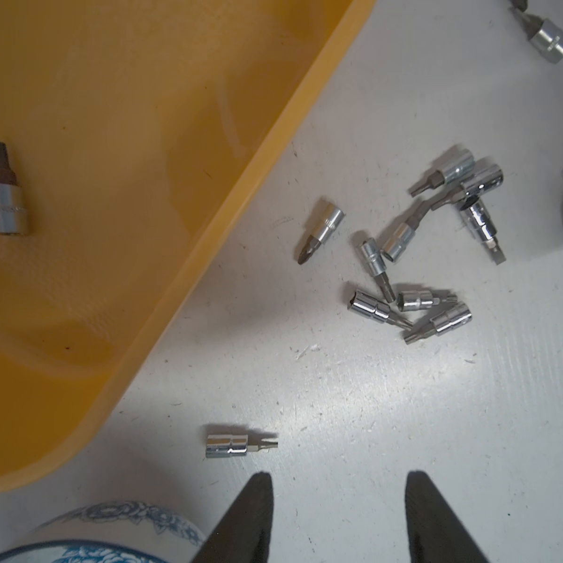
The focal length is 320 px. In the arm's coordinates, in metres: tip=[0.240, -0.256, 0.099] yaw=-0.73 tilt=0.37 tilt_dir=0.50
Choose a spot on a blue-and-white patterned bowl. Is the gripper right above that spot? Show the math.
Blue-and-white patterned bowl: pixel (123, 530)
Where the gripper would land: (291, 369)
Error right in the image ≈ -0.074 m
Error up in the image ≈ -0.048 m
Image right, in the arm's axes = (cos(yaw), sin(yaw)) = (cos(-0.73), sin(-0.73)) = (0.745, -0.667)
Image up, in the arm's axes = (-sin(yaw), cos(yaw)) = (0.667, 0.745)
Move = error right × image right + error up × image up = -0.074 × (0.745, -0.667) + (-0.048) × (0.667, 0.745) = (-0.087, 0.014) m
Goal = tip + move = (0.240, -0.256) + (-0.087, 0.014) = (0.153, -0.242) m
Distance to move = √((-0.087)² + 0.014²) = 0.088 m
Lined up (within 0.02 m)? 0.088 ≥ 0.02, so no
